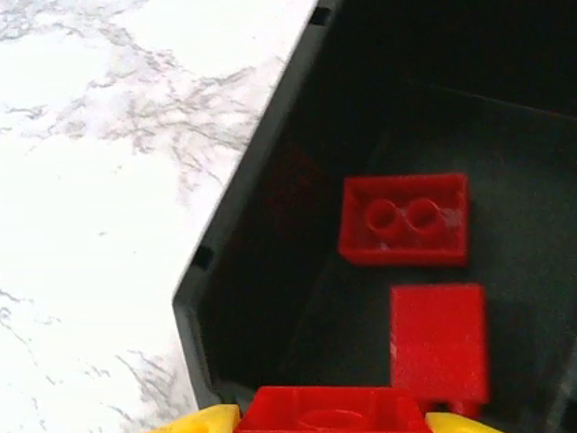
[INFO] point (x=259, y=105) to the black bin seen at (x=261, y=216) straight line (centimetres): 11.3
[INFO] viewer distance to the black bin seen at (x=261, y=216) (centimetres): 18.4
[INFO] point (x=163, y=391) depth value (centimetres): 25.1
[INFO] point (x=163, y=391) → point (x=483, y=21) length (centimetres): 20.7
